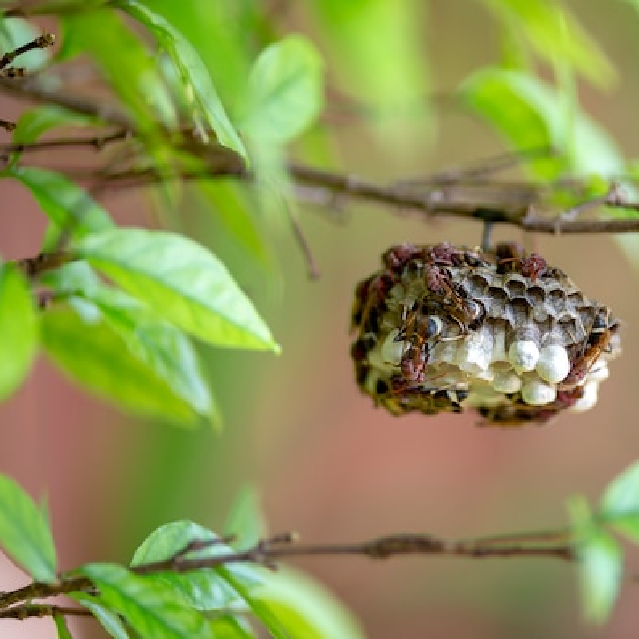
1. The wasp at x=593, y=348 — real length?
approx. 0.7 in
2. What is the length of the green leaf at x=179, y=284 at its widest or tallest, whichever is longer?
approx. 1.4 in
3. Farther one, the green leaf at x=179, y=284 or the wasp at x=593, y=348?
the wasp
